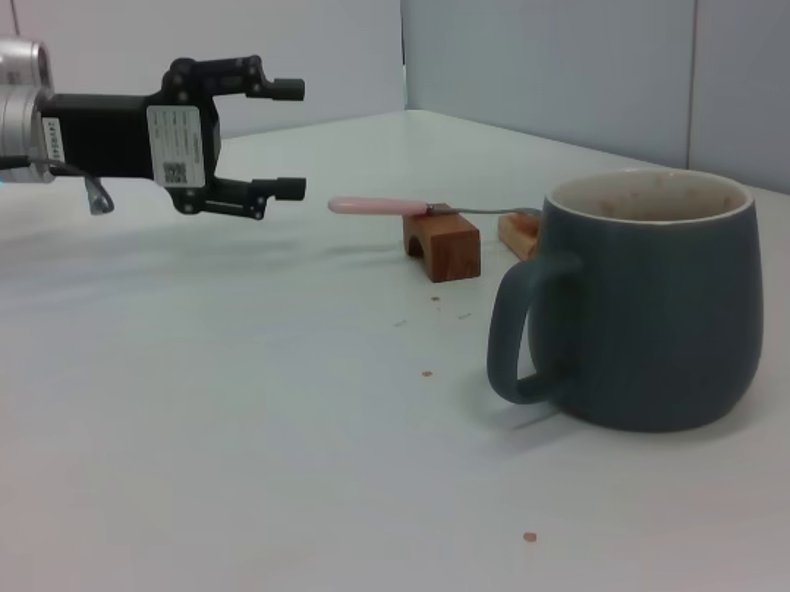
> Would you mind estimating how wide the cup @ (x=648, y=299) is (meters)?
0.105m
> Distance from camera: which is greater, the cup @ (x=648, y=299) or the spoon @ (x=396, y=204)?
the spoon
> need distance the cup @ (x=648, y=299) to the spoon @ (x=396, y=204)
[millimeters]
233mm
